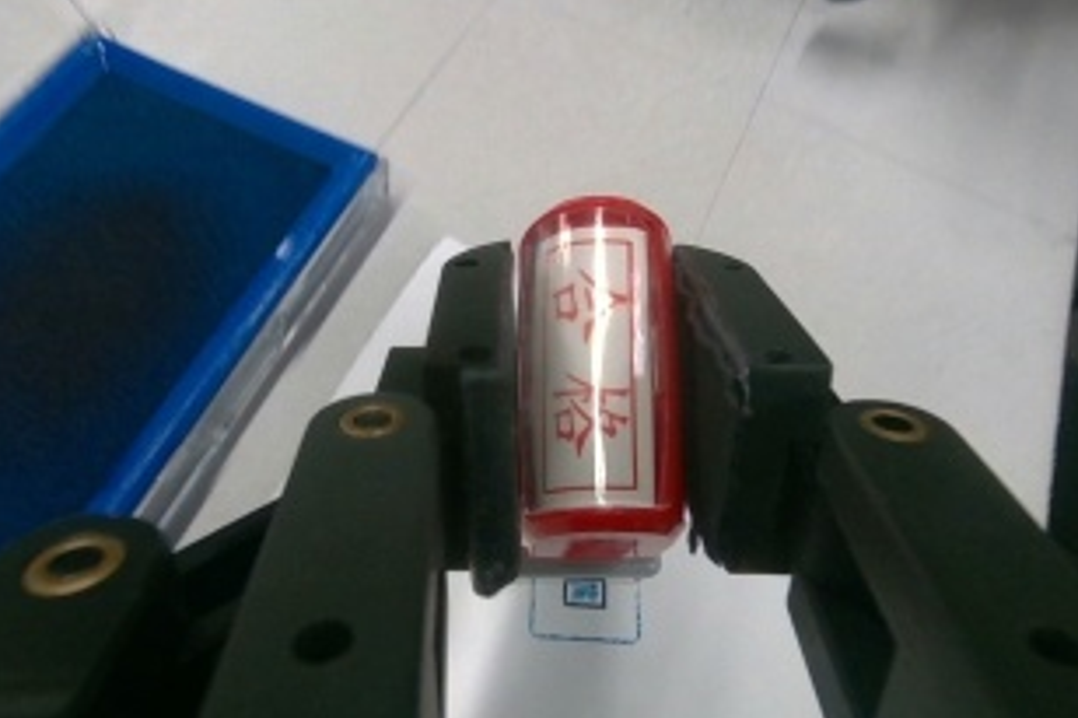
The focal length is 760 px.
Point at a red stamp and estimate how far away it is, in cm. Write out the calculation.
Location: (596, 383)
Edge pixels: (596, 197), (602, 561)
Apparent size = sqrt((602 - 596)**2 + (561 - 197)**2) = 364 px
Real size ~ 5.2 cm
Distance = focal length * real size / apparent size = 760 * 5.2 / 364 = 10.9 cm
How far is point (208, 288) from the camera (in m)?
0.170
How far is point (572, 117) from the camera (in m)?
0.227
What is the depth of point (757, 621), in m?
0.168
